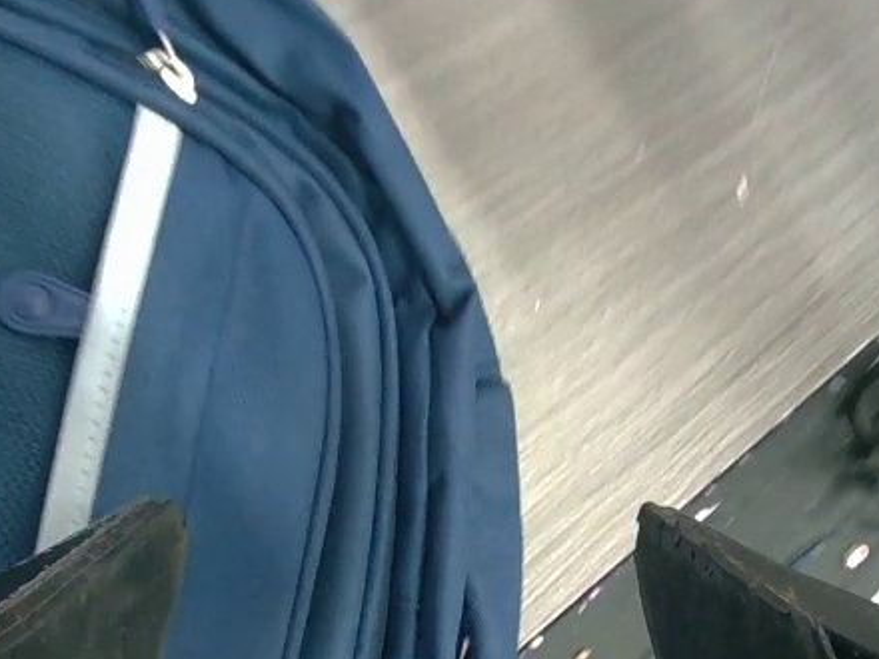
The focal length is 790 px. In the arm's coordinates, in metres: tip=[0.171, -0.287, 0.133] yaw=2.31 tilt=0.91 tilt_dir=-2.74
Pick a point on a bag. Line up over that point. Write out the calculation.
Bag: pixel (124, 250)
Where the gripper would land: (325, 488)
Gap right in the image ≈ -0.047 m
Gap up in the image ≈ 0.057 m
Image right, in the arm's axes = (cos(yaw), sin(yaw)) = (cos(2.31), sin(2.31)) = (-0.674, 0.739)
Image up, in the arm's axes = (-sin(yaw), cos(yaw)) = (-0.739, -0.674)
Move = gap right · image right + gap up · image up = -0.047 · (-0.674, 0.739) + 0.057 · (-0.739, -0.674) = (-0.010, -0.073) m
New position = tip + move = (0.171, -0.287) + (-0.010, -0.073) = (0.161, -0.360) m
Length of the move = √((-0.010)² + (-0.073)²) = 0.074 m
Already lined up (within 0.02 m)? 0.074 ≥ 0.02, so no
